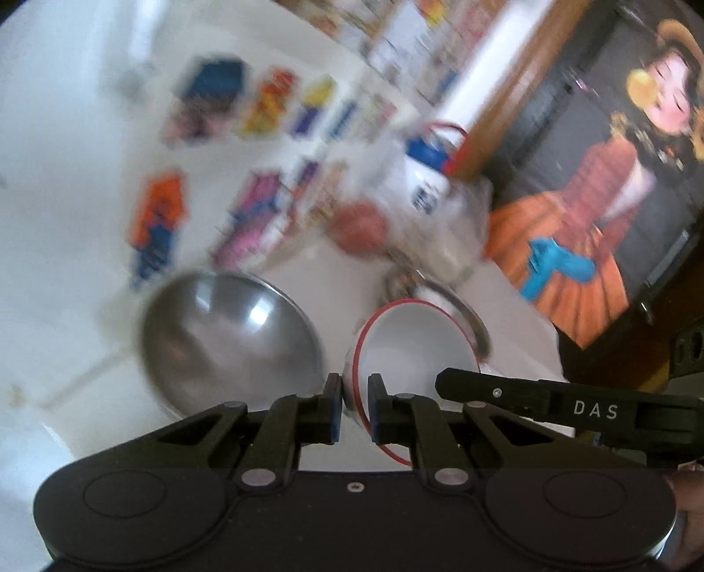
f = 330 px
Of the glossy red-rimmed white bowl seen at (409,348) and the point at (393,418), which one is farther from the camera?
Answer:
the glossy red-rimmed white bowl seen at (409,348)
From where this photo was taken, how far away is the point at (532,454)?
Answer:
approximately 2.4 inches
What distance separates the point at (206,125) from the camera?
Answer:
approximately 5.6 inches
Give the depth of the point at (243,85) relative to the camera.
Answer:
approximately 5.6 inches
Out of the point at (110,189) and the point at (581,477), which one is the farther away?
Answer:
the point at (110,189)
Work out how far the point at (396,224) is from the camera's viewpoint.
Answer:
approximately 18.2 inches
